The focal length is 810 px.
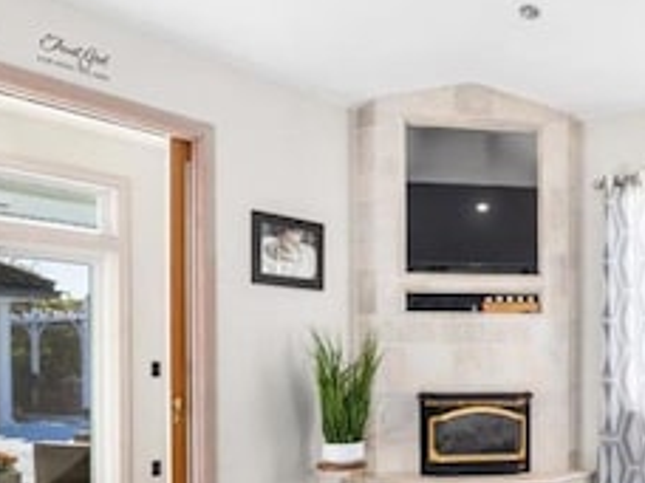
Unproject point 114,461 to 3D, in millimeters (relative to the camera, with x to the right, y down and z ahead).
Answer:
(-1364, 1515, 5675)

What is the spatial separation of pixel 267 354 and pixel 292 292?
1.26 feet

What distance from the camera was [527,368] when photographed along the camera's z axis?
178 inches

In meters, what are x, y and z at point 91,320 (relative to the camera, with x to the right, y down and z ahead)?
(-1.51, 0.58, 5.89)

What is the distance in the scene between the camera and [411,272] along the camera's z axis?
4717 millimetres

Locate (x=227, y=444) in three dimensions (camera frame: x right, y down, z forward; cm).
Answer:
(-46, 104, 415)

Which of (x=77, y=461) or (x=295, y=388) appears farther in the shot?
(x=77, y=461)

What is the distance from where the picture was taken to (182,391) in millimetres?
4153

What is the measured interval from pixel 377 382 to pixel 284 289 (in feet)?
2.44

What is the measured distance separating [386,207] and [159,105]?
133 cm

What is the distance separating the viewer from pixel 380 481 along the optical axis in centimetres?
432

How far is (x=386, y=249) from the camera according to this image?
4731 millimetres

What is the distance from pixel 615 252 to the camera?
14.6 feet

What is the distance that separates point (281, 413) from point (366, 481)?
596 millimetres

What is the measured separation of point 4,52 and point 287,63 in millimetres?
1315

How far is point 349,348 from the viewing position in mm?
4791

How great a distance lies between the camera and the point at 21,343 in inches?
224

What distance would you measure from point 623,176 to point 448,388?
1.57 metres

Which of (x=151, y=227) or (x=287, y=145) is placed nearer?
(x=287, y=145)

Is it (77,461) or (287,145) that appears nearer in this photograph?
(287,145)

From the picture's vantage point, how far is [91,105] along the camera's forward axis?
3.90 m
